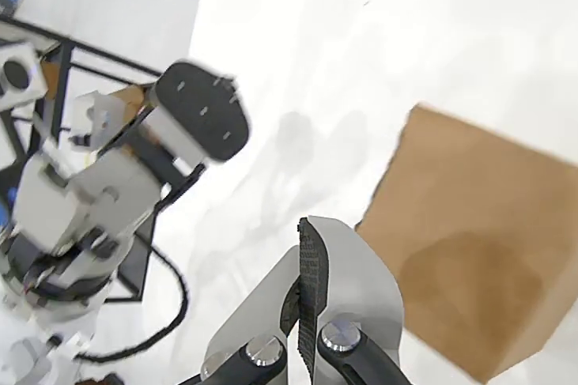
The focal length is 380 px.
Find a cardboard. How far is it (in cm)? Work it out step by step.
Position in the image: (489, 232)
Endpoints: (435, 349), (529, 148)
Apparent size = √((529 - 435)² + (349 - 148)²) = 222 px
Actual size ≈ 7.9 cm
Distance = focal length · actual size / apparent size = 380 · 7.9 / 222 = 13.5 cm
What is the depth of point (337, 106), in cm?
30.1
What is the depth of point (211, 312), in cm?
40.9
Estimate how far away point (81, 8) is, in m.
3.008
